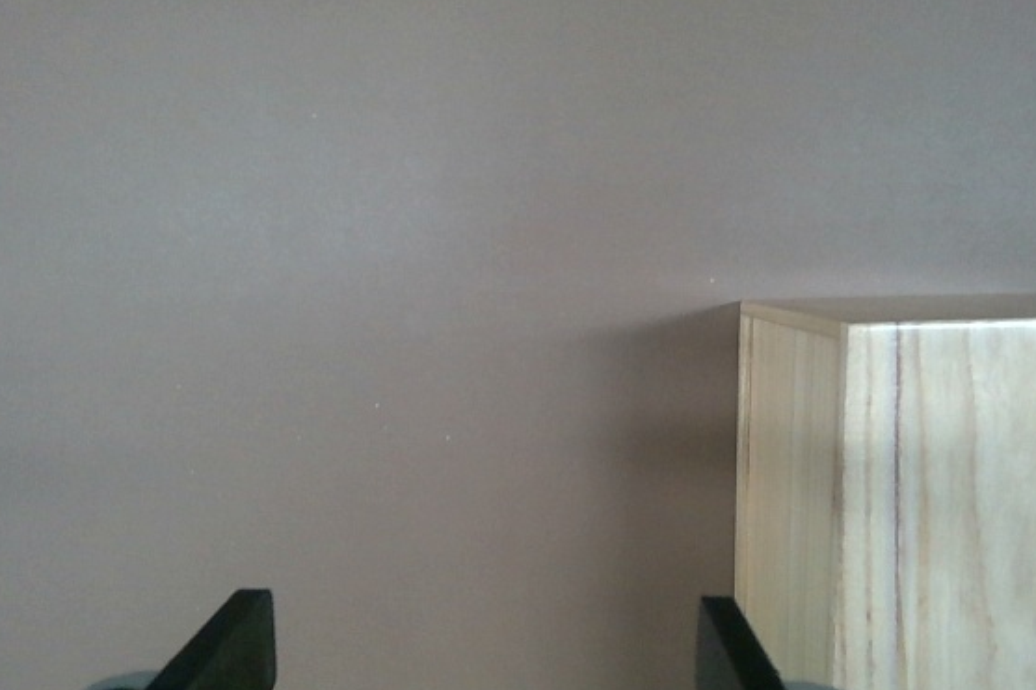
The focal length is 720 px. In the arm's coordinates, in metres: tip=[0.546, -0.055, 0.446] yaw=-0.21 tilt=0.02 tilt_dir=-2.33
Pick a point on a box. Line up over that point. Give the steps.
Box: pixel (934, 544)
Where the gripper would land: (526, 382)
Gap right in the image ≈ 0.238 m
Gap up in the image ≈ -0.069 m
Image right, in the arm's axes = (cos(yaw), sin(yaw)) = (cos(-0.21), sin(-0.21)) = (0.978, -0.208)
Image up, in the arm's axes = (-sin(yaw), cos(yaw)) = (0.208, 0.978)
Move = gap right × image right + gap up × image up = 0.238 × (0.978, -0.208) + (-0.069) × (0.208, 0.978) = (0.218, -0.117) m
New position = tip + move = (0.546, -0.055) + (0.218, -0.117) = (0.764, -0.172) m
Distance to move = √(0.218² + (-0.117)²) = 0.247 m
Lined up before moving (within 0.02 m)? 0.247 ≥ 0.02, so no
